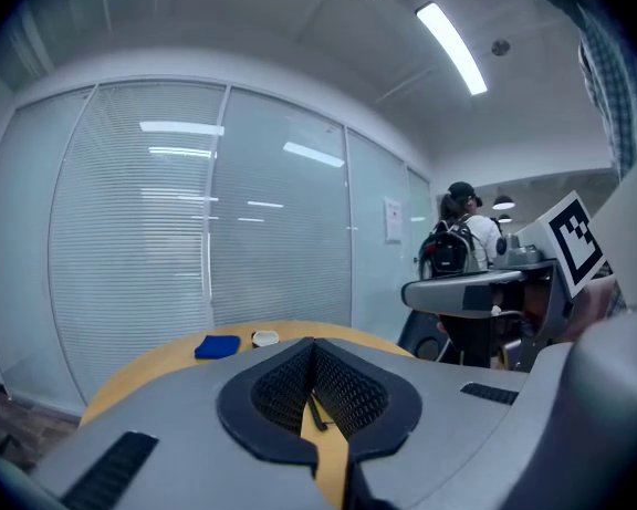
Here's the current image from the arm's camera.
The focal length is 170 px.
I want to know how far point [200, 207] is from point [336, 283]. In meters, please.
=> roughly 1.058 meters
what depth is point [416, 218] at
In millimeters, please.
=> Its depth is about 2086 millimeters.
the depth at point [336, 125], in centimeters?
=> Roughly 133.2 centimeters from the viewpoint.
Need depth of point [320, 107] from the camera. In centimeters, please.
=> Point [320, 107] sits about 123.3 centimeters away.
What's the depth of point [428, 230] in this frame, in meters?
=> 2.327 meters, roughly.
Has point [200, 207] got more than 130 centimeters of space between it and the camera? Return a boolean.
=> False
